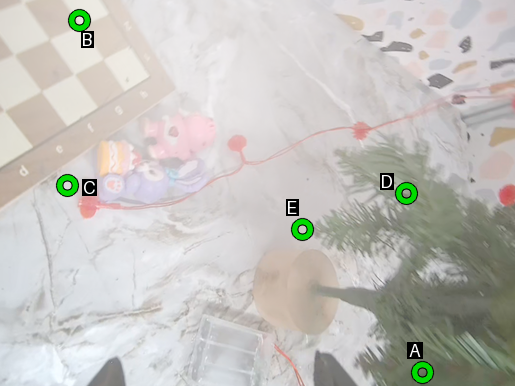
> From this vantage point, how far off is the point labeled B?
22.1 cm.
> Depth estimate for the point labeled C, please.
23.0 cm.
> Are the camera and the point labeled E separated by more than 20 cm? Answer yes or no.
Yes.
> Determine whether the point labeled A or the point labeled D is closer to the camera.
The point labeled A.
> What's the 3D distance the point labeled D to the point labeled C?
22.9 cm.
